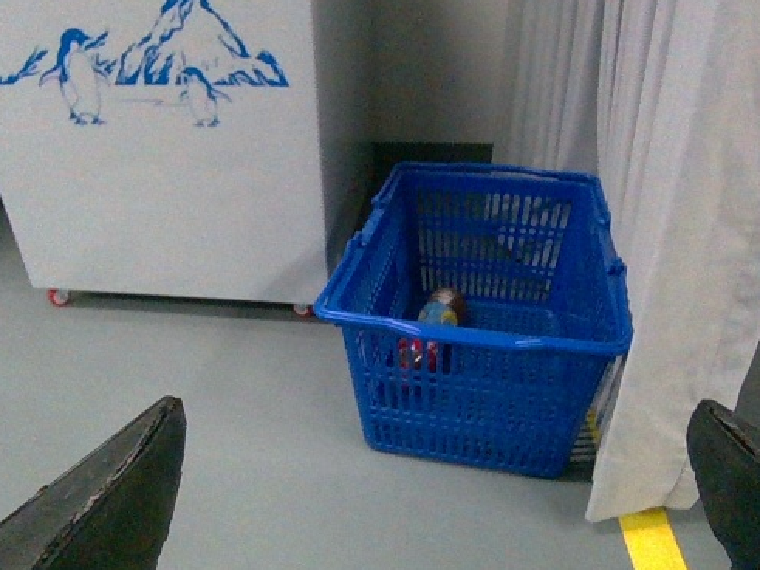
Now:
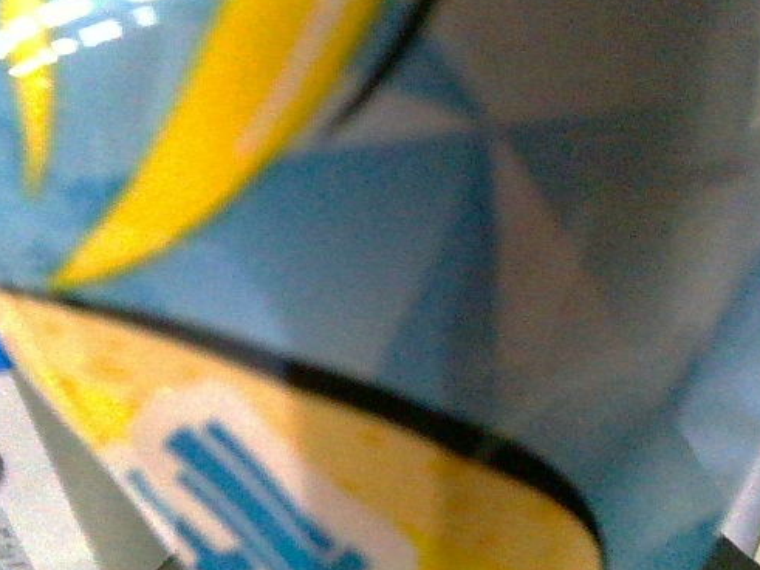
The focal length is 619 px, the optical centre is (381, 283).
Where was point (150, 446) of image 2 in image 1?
out of view
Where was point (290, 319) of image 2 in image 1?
out of view
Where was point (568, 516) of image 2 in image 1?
out of view
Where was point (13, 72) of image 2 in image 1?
out of view
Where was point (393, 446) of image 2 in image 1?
out of view
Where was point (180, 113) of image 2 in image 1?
out of view
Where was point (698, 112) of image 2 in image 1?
out of view
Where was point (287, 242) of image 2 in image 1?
out of view
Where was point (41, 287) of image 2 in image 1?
out of view
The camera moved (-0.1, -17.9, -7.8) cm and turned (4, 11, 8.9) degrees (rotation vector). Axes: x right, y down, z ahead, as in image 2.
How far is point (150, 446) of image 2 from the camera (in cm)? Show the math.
Match in image 1: out of view, so can't triangulate
Depth ≈ 8.3 cm
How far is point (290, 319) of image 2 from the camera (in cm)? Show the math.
Match in image 1: out of view, so can't triangulate
Depth ≈ 7.0 cm
